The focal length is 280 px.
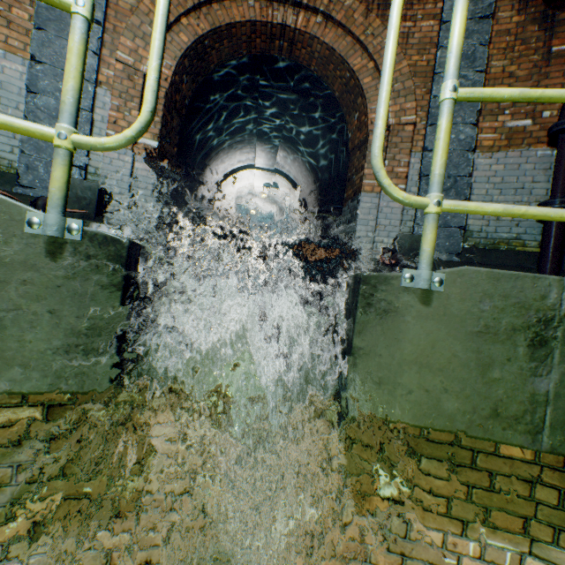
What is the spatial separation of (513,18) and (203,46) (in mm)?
4705

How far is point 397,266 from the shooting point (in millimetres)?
2986

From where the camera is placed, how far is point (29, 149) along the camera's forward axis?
3.47 metres

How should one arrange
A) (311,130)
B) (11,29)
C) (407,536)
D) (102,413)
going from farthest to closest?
(311,130)
(11,29)
(407,536)
(102,413)

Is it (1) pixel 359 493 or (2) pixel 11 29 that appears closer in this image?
(1) pixel 359 493

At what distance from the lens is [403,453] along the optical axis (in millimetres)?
1509

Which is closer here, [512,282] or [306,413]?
[512,282]

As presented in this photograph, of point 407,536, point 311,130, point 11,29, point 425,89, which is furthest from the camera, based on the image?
point 311,130

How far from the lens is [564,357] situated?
110cm

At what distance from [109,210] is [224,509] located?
3917 mm

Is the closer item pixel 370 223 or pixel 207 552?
pixel 207 552

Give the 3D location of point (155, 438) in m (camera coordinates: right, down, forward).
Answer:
(-0.65, 0.80, 1.45)

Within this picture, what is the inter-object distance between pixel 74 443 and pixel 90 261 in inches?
37.7

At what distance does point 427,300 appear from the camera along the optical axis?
118 cm

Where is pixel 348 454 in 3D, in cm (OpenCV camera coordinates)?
(36, 93, 154)

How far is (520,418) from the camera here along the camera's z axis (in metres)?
1.12

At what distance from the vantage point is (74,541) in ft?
4.54

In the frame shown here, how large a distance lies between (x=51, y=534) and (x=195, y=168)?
30.1ft

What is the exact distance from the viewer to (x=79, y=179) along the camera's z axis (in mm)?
3383

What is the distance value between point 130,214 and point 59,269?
11.8 feet

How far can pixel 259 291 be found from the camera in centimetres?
227

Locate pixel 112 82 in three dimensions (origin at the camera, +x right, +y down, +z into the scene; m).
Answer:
(-2.39, -2.81, 3.97)

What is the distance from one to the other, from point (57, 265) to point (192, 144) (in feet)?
26.3
